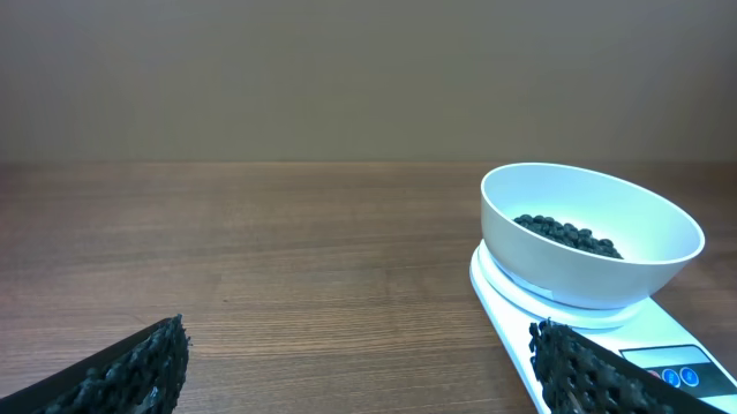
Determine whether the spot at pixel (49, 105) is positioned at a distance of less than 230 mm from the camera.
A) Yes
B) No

B

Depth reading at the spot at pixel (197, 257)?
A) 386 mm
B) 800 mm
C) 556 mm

A

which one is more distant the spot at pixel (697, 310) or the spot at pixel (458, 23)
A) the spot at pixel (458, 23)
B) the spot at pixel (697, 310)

A

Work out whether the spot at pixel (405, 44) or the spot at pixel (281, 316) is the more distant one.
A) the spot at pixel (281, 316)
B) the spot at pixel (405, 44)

B

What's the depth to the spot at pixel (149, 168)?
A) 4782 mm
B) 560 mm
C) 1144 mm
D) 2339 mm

B

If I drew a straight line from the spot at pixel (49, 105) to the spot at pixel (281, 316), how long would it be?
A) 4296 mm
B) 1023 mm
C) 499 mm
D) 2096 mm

C

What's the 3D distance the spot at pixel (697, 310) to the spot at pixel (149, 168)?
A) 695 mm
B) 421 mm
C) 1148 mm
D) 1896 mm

A

